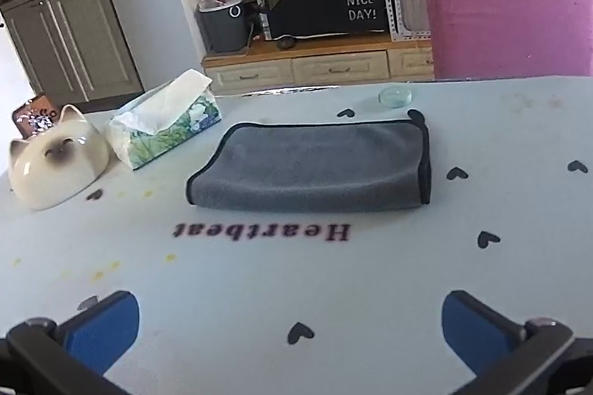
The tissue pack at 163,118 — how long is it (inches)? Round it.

The longest measurement of the tissue pack at 163,118 is around 7 inches.

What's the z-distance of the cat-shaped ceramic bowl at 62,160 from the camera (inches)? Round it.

The z-distance from the camera to the cat-shaped ceramic bowl at 62,160 is 26 inches.

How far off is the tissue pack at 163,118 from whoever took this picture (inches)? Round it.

The camera's distance to the tissue pack at 163,118 comes out to 28 inches.

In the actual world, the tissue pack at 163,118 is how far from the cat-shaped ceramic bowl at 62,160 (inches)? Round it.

The segment joining the tissue pack at 163,118 and the cat-shaped ceramic bowl at 62,160 has a length of 7 inches.

